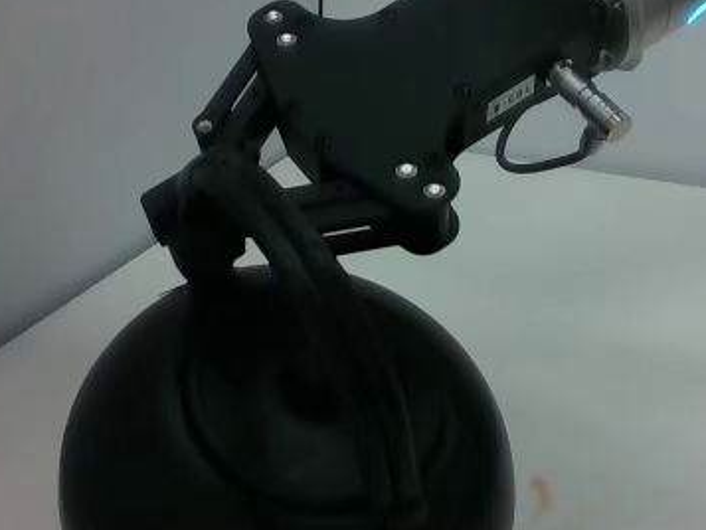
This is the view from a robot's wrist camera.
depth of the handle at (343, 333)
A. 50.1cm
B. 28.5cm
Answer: B
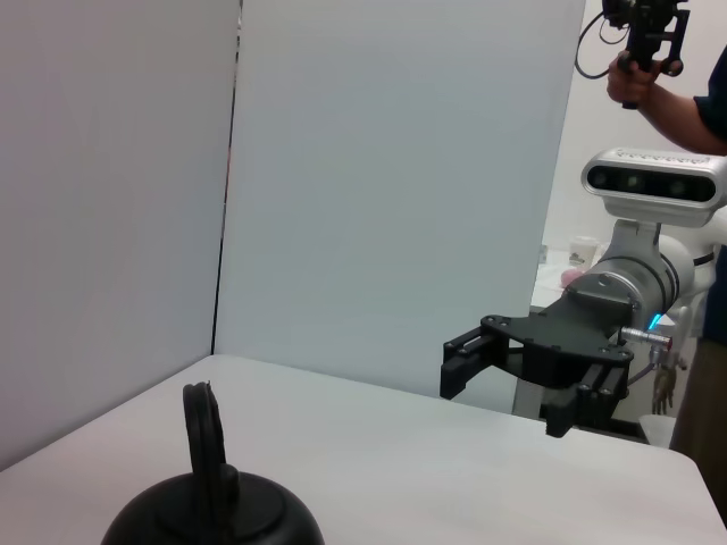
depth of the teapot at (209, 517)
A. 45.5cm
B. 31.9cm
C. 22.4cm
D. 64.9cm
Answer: B
